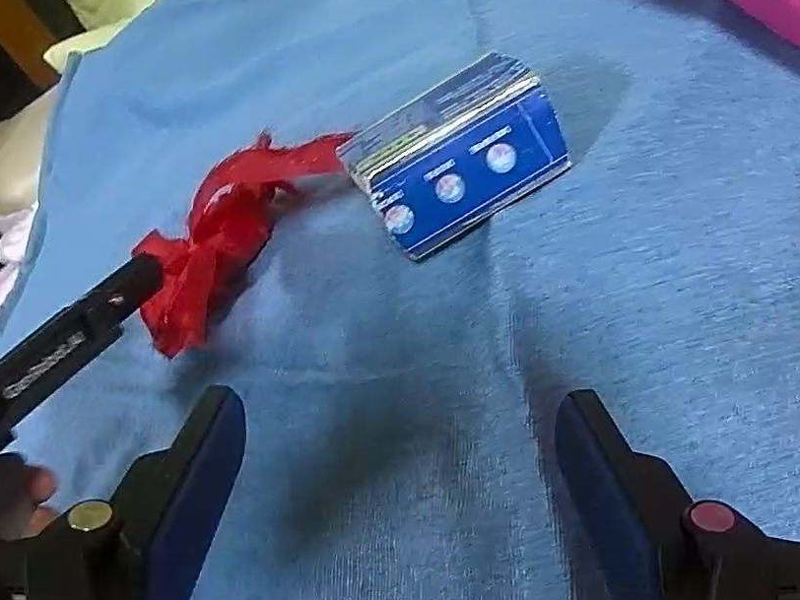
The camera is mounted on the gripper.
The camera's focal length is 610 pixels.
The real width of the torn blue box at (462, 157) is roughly 8.6 centimetres.
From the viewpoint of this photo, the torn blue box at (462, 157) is 24.2 centimetres away.
